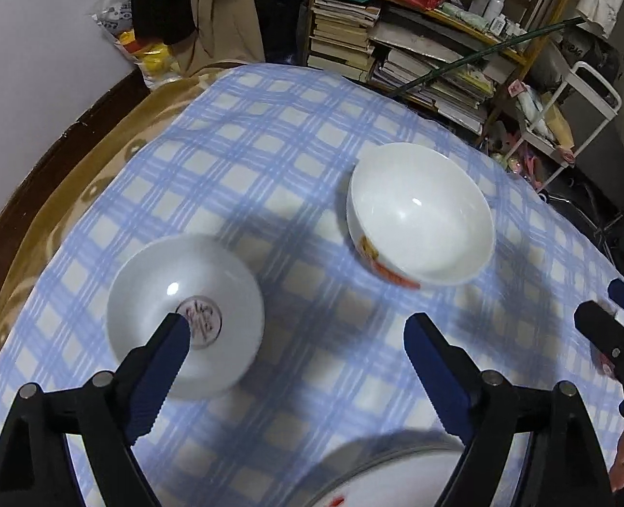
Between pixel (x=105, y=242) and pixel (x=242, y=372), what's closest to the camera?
Pixel (x=242, y=372)
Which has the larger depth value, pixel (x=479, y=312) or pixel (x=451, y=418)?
Pixel (x=479, y=312)
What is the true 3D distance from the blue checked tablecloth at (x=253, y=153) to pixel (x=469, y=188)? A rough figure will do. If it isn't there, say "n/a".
Approximately 216 mm
